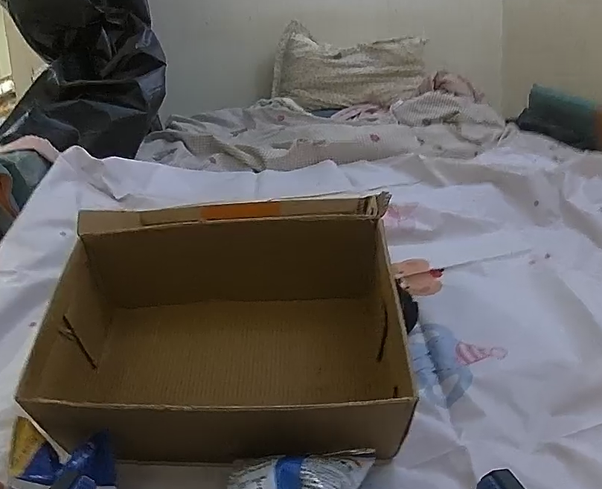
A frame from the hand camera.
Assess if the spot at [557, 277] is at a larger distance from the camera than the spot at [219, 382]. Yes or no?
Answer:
Yes.
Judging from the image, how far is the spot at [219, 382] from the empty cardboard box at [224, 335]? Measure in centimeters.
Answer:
5.5
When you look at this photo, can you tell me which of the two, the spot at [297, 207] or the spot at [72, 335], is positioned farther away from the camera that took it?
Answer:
spot at [297, 207]
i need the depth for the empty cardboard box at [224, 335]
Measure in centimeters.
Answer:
42.4
